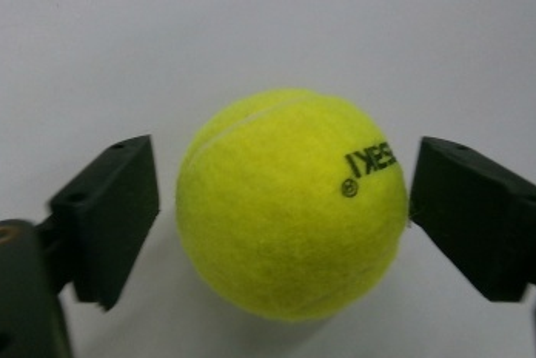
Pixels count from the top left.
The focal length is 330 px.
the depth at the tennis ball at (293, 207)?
0.069 meters
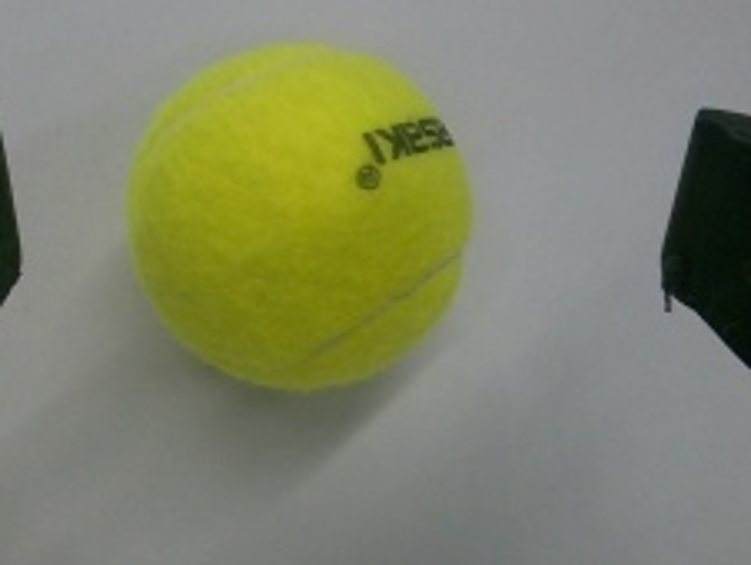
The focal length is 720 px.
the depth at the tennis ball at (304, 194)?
0.110 meters
